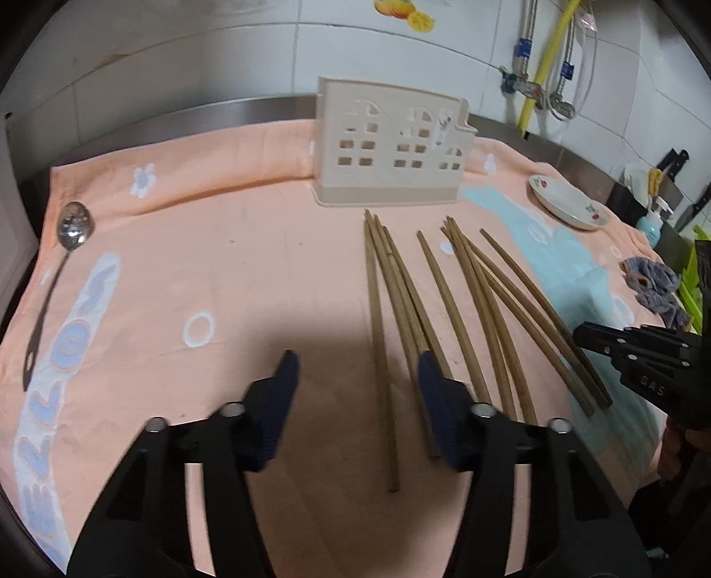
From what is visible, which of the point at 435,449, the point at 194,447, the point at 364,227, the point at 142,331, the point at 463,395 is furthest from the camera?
the point at 364,227

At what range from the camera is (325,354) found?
0.164 meters

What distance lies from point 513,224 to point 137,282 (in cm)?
44.6

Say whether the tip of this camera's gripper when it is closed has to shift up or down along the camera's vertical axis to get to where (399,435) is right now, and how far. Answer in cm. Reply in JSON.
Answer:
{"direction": "down", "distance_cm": 4.5}

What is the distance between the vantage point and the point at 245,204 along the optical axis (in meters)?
0.282

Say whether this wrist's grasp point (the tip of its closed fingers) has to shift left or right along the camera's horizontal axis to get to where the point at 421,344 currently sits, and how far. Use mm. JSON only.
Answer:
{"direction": "right", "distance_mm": 42}

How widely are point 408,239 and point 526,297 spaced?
12.7 cm

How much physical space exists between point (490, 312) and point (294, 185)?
0.270 metres

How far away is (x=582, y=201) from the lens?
0.419 m

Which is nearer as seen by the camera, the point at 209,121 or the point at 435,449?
the point at 435,449

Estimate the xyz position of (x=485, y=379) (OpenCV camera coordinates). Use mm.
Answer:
(85, 61, 161)

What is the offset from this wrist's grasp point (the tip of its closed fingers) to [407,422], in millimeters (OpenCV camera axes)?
(27, 40, 7)

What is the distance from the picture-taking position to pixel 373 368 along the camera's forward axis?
0.161 m

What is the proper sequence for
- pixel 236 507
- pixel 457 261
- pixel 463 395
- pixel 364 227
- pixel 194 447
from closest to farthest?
pixel 236 507
pixel 194 447
pixel 463 395
pixel 457 261
pixel 364 227

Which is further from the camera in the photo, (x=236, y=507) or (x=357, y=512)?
(x=357, y=512)

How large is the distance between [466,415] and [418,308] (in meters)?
0.126

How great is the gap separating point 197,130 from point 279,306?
26.1 centimetres

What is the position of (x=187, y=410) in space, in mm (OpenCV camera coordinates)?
(-98, 70, 123)

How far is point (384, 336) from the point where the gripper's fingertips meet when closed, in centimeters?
5.2

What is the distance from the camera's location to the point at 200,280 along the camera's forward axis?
0.195 meters

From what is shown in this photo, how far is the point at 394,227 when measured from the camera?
0.278 m

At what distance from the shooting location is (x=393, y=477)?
0.114m

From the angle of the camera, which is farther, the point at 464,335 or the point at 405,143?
the point at 405,143

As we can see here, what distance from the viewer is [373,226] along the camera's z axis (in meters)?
0.267

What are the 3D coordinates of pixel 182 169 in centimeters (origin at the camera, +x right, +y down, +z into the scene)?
(-21.7, -14.6, 26.5)

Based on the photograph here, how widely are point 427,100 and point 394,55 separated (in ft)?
0.507

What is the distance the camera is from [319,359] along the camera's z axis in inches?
6.33
